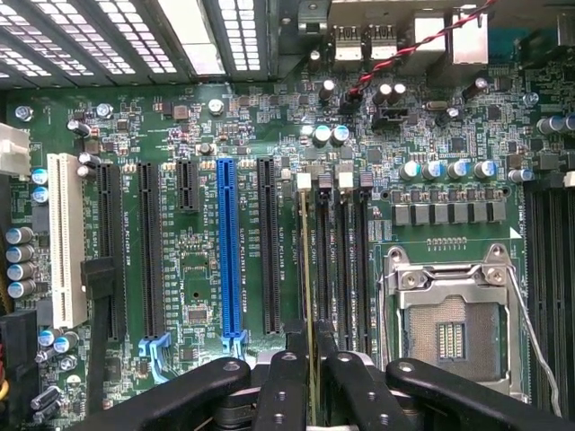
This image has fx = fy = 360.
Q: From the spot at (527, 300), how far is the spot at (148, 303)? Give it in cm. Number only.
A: 20.4
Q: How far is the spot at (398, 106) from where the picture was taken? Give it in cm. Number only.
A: 19.1
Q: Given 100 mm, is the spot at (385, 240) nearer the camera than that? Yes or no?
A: no
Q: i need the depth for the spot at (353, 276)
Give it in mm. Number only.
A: 189
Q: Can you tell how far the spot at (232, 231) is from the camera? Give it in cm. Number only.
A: 18.0
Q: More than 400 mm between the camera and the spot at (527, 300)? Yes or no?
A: no
